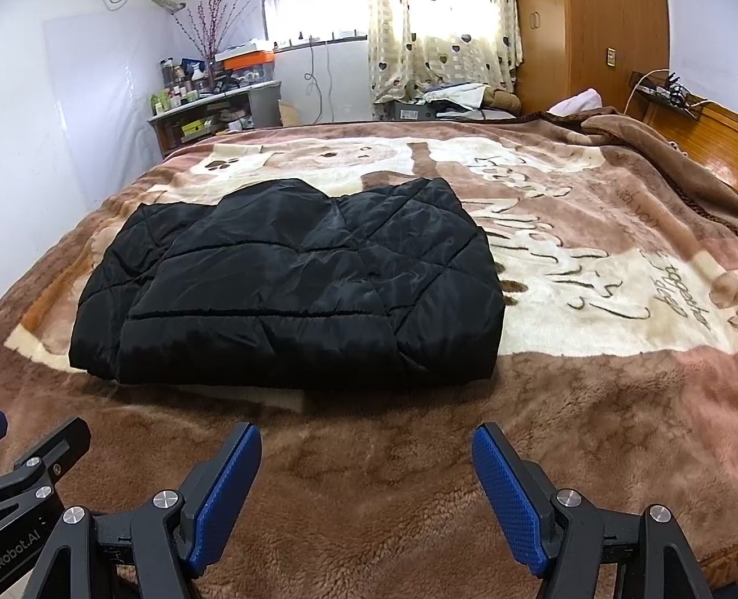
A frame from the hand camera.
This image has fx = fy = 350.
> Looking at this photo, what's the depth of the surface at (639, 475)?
21.6 cm
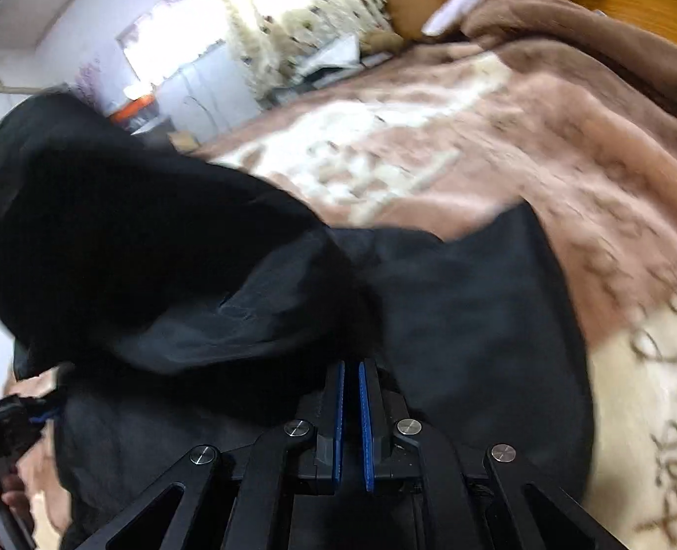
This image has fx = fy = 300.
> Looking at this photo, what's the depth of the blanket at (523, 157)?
27.3 cm
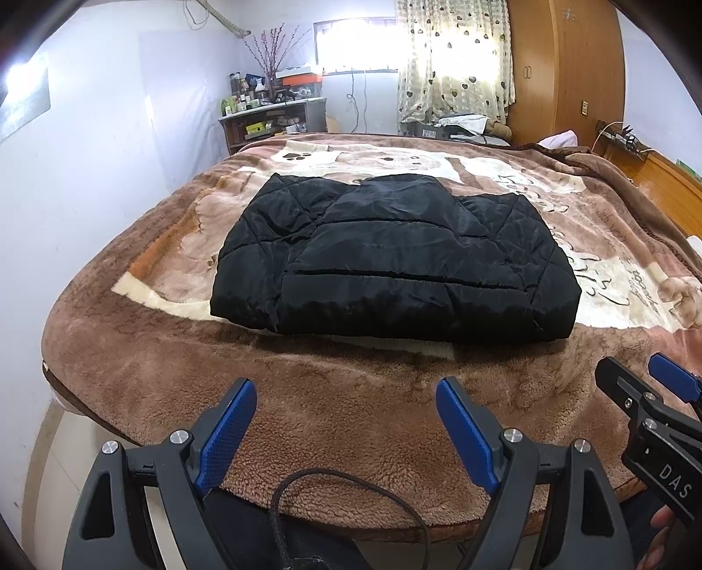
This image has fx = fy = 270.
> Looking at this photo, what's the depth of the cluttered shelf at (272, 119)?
163.7 cm
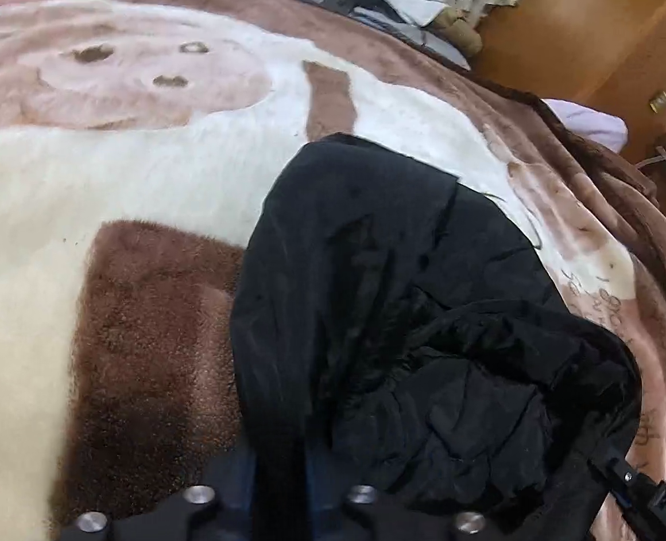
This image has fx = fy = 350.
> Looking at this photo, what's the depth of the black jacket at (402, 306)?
18.1 cm
